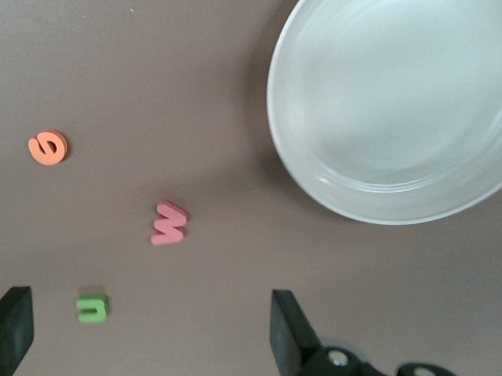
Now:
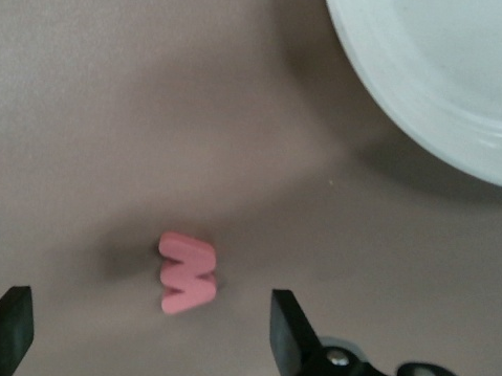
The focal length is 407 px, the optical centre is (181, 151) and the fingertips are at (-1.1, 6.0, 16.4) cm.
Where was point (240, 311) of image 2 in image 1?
[195, 249]
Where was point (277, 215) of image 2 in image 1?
[224, 201]
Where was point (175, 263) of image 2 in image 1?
[163, 218]
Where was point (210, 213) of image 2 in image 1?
[188, 194]
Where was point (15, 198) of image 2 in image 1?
[83, 164]
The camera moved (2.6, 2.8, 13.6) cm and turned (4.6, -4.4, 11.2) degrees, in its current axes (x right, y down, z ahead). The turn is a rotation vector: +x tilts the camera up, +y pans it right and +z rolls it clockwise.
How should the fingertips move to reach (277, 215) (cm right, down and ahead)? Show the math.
In image 1: (224, 201)
Lens distortion: small
Without the rotation = (224, 201) rotated by (-4.6, 4.4, -11.2) degrees = (269, 223)
Parallax in x = 269 − 277 = -8 px, too small to triangulate
Estimated depth ≈ 17.4 cm
Right of the camera = (x − centre x) × depth ÷ focal length = (277 − 181) × 17.4 ÷ 407 = 4.1 cm
Down from the camera = (y − centre y) × depth ÷ focal length = (215 − 151) × 17.4 ÷ 407 = 2.7 cm
Offset = (right, down, depth) − fingertips = (4.1, 2.7, 17.4) − (-1.1, 6.0, 16.4) = (5.2, -3.3, 1.0) cm
If I closed now, would that point be between the fingertips? no
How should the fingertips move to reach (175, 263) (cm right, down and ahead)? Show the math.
In image 1: (163, 218)
Lens distortion: small
Without the rotation = (163, 218) rotated by (-4.6, 4.4, -11.2) degrees = (211, 251)
Parallax in x = 211 − 175 = 36 px
Pixels from centre = 211 − 181 = 30 px
Depth = (focal length × move right − pixels from centre × move ahead) ÷ parallax = (407 × 2.6 − 30 × 13.6) ÷ 36 = (1058.2 − 408) ÷ 36 = 650.2 ÷ 36 = 18.1 cm
Right of the camera = (x − centre x) × depth ÷ focal length = (175 − 181) × 18.1 ÷ 407 = -0.3 cm
Down from the camera = (y − centre y) × depth ÷ focal length = (263 − 151) × 18.1 ÷ 407 = 5.0 cm
Offset = (right, down, depth) − fingertips = (-0.3, 5.0, 18.1) − (-1.1, 6.0, 16.4) = (0.8, -1.0, 1.7) cm
If I closed now, would that point be between the fingertips? no
